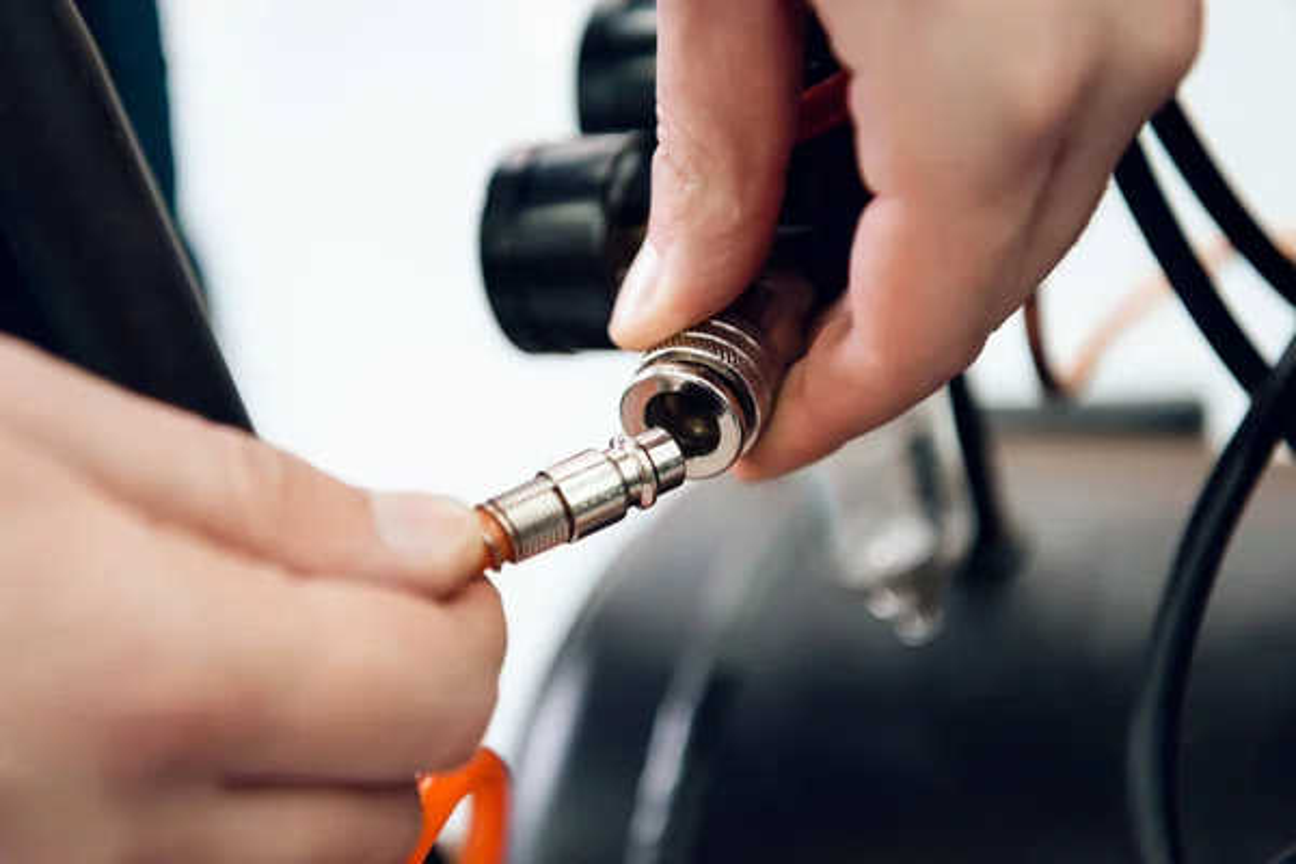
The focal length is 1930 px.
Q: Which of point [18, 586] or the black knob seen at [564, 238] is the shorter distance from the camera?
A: point [18, 586]
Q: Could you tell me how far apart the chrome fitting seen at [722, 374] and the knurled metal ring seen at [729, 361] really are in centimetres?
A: 0.3 centimeters
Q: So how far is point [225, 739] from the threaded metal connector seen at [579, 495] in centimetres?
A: 7.1 centimeters
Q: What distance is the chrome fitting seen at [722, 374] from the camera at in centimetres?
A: 33.6 centimeters
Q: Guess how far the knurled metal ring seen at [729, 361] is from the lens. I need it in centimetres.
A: 33.7 centimeters
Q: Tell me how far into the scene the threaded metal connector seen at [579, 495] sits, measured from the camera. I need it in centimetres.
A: 30.3 centimeters
